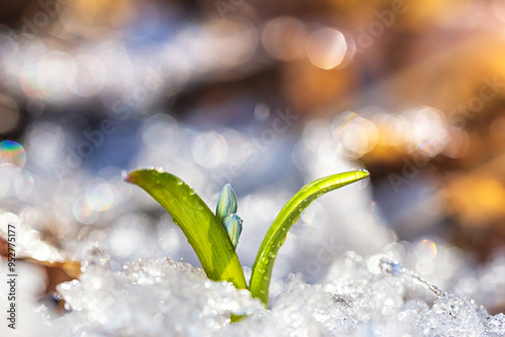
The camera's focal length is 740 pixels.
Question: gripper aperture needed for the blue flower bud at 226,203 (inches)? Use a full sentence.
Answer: The span of the blue flower bud at 226,203 from edge to edge is 0.2in.

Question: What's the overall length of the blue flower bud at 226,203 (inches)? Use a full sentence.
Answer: The actual length of the blue flower bud at 226,203 is close to 0.4in.

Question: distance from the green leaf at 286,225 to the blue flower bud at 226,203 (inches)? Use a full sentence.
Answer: The 3D distance between the green leaf at 286,225 and the blue flower bud at 226,203 comes to 0.7in.

